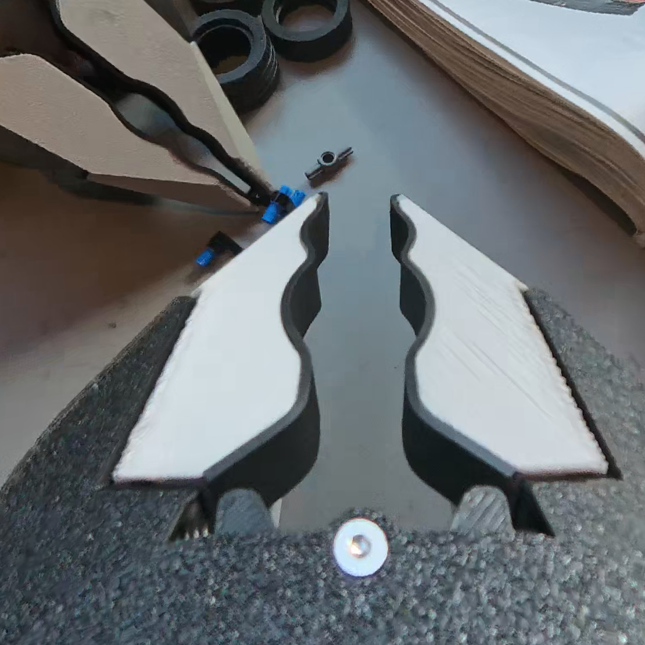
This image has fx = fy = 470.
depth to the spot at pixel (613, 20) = 15.3 cm
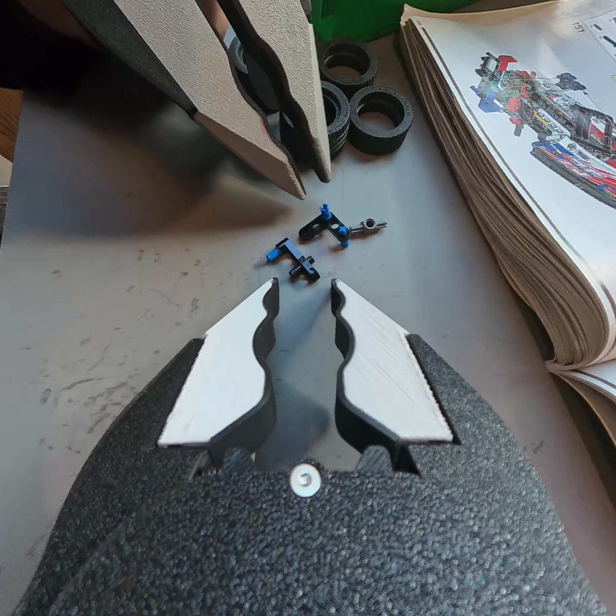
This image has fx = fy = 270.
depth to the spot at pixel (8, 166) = 90.6 cm
